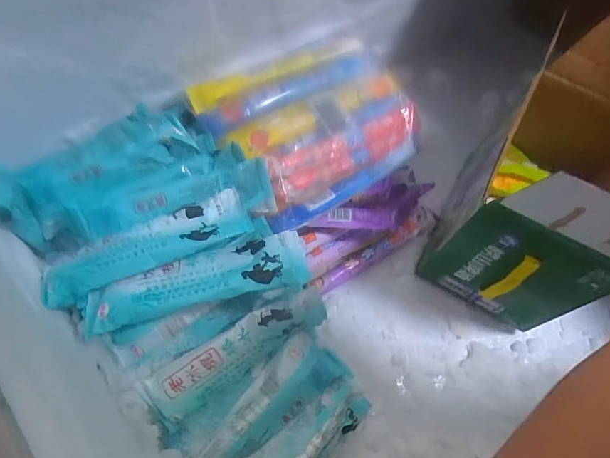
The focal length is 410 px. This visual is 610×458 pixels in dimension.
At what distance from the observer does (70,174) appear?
39.5 centimetres

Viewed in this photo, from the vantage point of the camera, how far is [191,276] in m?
0.372

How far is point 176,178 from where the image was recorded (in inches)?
16.51

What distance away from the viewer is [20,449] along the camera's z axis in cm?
16.6

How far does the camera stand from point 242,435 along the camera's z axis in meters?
0.394

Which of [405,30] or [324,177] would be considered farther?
[405,30]

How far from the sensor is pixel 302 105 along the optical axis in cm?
53.3

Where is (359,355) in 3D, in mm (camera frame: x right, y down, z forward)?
(74, 173, 570)

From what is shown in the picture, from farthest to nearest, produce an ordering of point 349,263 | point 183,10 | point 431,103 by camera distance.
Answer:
1. point 431,103
2. point 349,263
3. point 183,10

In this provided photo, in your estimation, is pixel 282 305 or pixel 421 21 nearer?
pixel 282 305

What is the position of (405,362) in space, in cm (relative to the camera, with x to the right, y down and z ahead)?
(13.6, 18.2, 57.5)

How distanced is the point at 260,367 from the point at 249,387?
2.3 centimetres

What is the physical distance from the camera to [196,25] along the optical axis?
452mm

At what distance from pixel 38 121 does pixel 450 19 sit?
0.734 metres

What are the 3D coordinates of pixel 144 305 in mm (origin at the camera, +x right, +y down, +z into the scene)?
(-141, 67, 352)

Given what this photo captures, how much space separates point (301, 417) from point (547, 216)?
0.321 metres

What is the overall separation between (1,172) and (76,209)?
6.9 centimetres

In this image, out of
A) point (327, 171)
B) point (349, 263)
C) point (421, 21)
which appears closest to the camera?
point (327, 171)

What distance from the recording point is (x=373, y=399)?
0.539 meters

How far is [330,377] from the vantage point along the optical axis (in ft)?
1.413

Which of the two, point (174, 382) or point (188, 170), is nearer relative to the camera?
point (174, 382)

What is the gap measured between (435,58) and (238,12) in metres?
0.536

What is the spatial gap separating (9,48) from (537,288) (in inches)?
25.18
